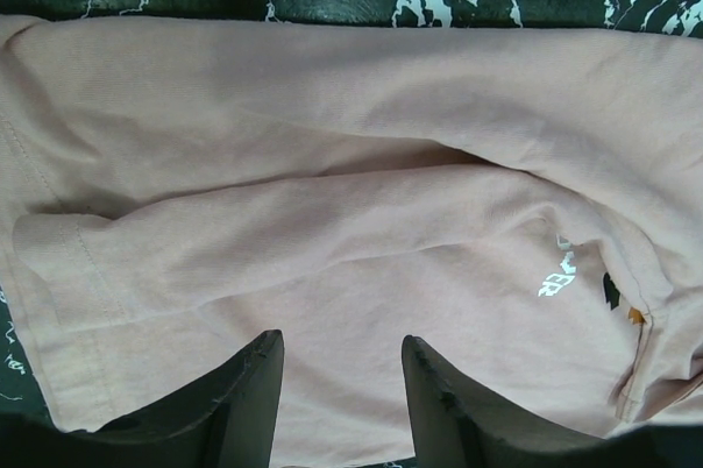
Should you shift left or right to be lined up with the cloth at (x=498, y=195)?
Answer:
To bring the tool in line with the cloth, nudge it right.
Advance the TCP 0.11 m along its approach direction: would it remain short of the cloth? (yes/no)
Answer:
No.
